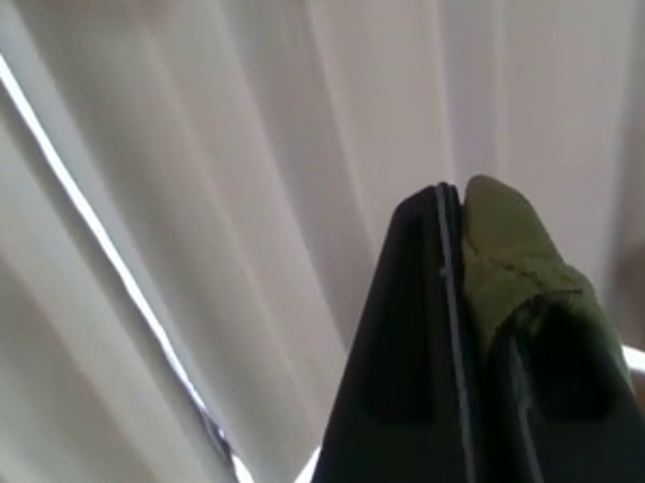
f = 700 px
Question: For this image, determine the depth of the surface at (x=368, y=136).
a. 73.7 cm
b. 52.6 cm
Answer: a

Question: How much is the distance from the surface at (x=69, y=413) to the surface at (x=592, y=207)?
a. 71.1 cm
b. 34.7 cm
c. 145.4 cm
d. 297.3 cm
Answer: a

Question: From the camera's point of view, which is nearer: the surface at (x=480, y=299) or the surface at (x=207, y=16)?
a. the surface at (x=480, y=299)
b. the surface at (x=207, y=16)
Answer: a

Question: Has the surface at (x=351, y=86) got more than 100 cm of space between it and the camera?
a. Yes
b. No
Answer: b

